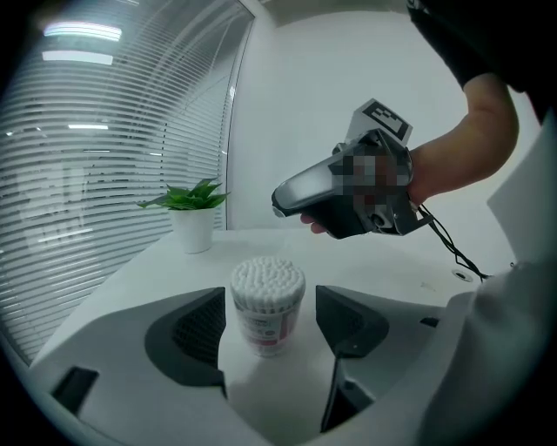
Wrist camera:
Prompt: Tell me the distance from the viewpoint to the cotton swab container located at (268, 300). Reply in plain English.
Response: In camera coordinates, the cotton swab container located at (268, 300) has a depth of 0.071 meters.

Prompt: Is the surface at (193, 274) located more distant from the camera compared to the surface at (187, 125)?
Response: no

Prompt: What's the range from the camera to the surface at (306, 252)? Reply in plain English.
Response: The photo places the surface at (306, 252) at a depth of 0.306 meters.

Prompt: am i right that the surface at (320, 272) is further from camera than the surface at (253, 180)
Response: no

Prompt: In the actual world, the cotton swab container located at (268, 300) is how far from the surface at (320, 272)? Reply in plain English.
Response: The segment joining the cotton swab container located at (268, 300) and the surface at (320, 272) has a length of 0.173 meters.

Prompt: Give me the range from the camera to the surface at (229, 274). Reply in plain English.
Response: The camera is separated from the surface at (229, 274) by 0.208 meters.

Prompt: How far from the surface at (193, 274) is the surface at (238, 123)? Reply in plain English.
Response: The surface at (238, 123) and the surface at (193, 274) are 0.718 meters apart.

